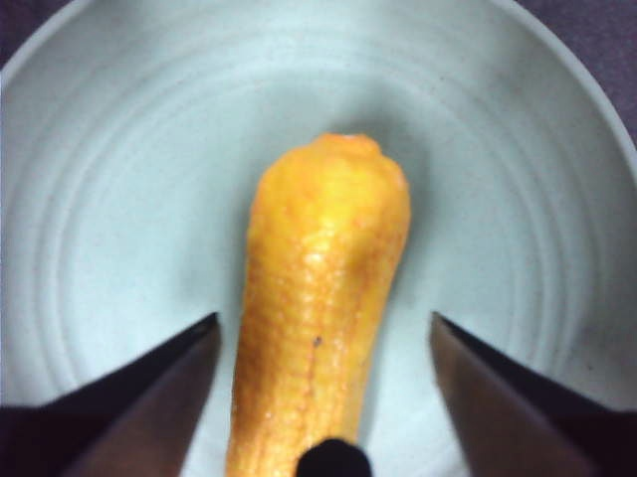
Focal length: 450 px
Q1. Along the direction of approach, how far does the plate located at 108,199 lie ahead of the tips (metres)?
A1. 0.022

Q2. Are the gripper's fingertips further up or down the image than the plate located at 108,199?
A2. down

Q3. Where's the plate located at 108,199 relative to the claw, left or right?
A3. left

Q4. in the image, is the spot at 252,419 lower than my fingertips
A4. yes

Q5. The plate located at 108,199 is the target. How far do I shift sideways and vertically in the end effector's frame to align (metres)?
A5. left: 0.069 / up: 0.032

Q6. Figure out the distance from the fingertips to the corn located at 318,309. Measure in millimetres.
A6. 24

